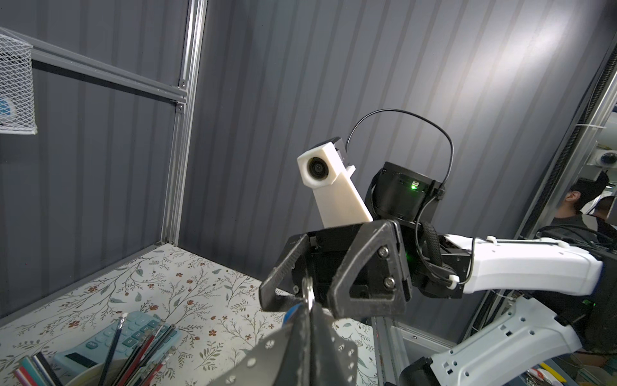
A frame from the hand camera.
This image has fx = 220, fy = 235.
Operator: Find the distance between the surface at <374, 352> and the camera. Reply in plain English.
Robot: Seen from the camera, the surface at <374, 352> lies at a depth of 55.5 centimeters.
Operator: Say the depth of the surface at <364, 341>. Reply in plain English.
Robot: The picture puts the surface at <364, 341> at a depth of 57.8 centimeters.
Operator: Which object has the greater depth, the surface at <131, 323> or the surface at <219, 169>? Reply in plain English.
Robot: Given the surface at <131, 323> and the surface at <219, 169>, the farther one from the lens is the surface at <219, 169>.
Operator: Who's closer to the camera, the surface at <89, 162> or the surface at <375, 275>? Reply in plain English.
Robot: Of the surface at <89, 162> and the surface at <375, 275>, the shallower in depth is the surface at <375, 275>.
